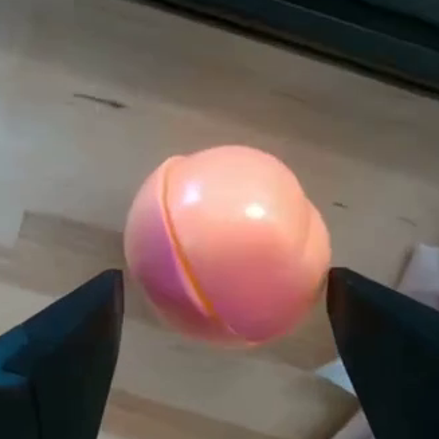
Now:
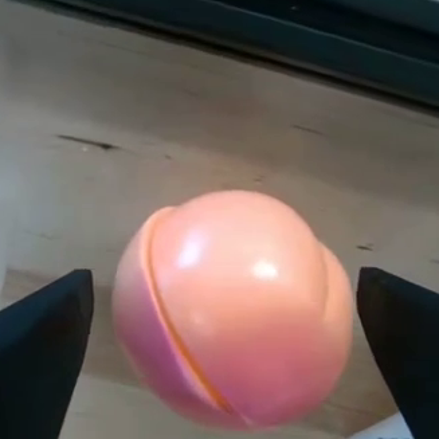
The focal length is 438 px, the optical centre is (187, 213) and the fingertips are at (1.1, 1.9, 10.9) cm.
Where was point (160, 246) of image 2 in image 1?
[174, 186]
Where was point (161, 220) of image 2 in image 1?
[174, 166]
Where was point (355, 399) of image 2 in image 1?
[321, 337]
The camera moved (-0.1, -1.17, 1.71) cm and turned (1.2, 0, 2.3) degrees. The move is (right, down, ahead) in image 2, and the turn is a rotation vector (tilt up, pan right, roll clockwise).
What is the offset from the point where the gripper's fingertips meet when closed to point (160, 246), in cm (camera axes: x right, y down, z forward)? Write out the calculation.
In image 1: (174, 186)
Lens distortion: small
Without the rotation = (174, 186) rotated by (-1.2, 0, -2.3) degrees = (173, 196)
Shift in y = 196 - 246 = -50 px
Pixels from centre = 196 - 213 = -17 px
Depth = (focal length * move down - pixels from centre * move ahead) / shift = (438 * (-1.17) - (-17) * 1.71) / (-50) = (-512.46 - (-29.07)) / (-50) = -483.39 / (-50) = 9.7 cm
Right of the camera = (x - centre x) * depth / focal length = (160 - 187) * 9.7 / 438 = -0.6 cm
Down from the camera = (y - centre y) * depth / focal length = (246 - 213) * 9.7 / 438 = 0.7 cm
From the fingertips = (right, down, depth) - fingertips = (-0.6, 0.7, 9.7) - (1.1, 1.9, 10.9) = (-1.7, -1.2, -1.2) cm
Between the fingers? maybe
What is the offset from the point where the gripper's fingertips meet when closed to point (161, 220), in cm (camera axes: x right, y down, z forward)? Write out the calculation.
In image 1: (174, 166)
Lens distortion: small
Without the rotation = (174, 166) rotated by (-1.2, 0, -2.3) degrees = (172, 176)
Shift in y = 176 - 220 = -44 px
Pixels from centre = 176 - 213 = -37 px
Depth = (focal length * move down - pixels from centre * move ahead) / shift = (438 * (-1.17) - (-37) * 1.71) / (-44) = (-512.46 - (-63.27)) / (-44) = -449.19 / (-44) = 10.2 cm
Right of the camera = (x - centre x) * depth / focal length = (161 - 187) * 10.2 / 438 = -0.6 cm
Down from the camera = (y - centre y) * depth / focal length = (220 - 213) * 10.2 / 438 = 0.2 cm
From the fingertips = (right, down, depth) - fingertips = (-0.6, 0.2, 10.2) - (1.1, 1.9, 10.9) = (-1.7, -1.7, -0.7) cm
Between the fingers? no
